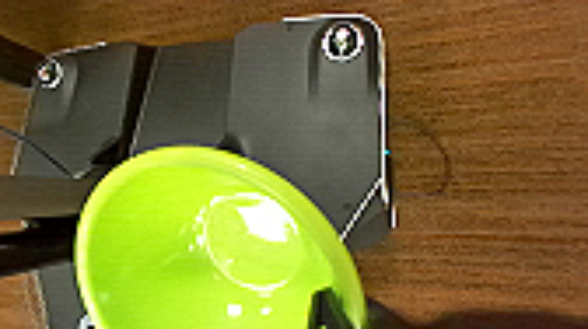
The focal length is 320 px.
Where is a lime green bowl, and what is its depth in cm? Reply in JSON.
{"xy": [211, 250], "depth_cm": 16.9}
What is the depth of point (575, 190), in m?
0.581
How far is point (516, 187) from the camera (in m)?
0.588
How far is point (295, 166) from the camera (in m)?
0.446
